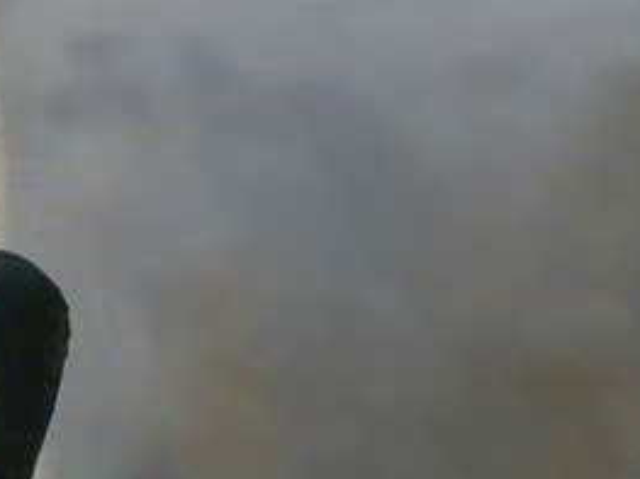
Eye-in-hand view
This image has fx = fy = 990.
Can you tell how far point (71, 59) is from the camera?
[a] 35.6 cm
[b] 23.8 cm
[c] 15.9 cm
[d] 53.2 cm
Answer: a
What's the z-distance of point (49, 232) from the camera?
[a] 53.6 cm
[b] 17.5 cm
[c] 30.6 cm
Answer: c
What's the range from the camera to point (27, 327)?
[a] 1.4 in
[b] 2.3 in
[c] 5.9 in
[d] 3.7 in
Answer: d
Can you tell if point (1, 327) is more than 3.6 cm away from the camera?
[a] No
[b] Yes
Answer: b
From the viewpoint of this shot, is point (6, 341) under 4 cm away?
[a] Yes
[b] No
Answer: b
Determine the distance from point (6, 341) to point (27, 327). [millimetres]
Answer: 5 mm
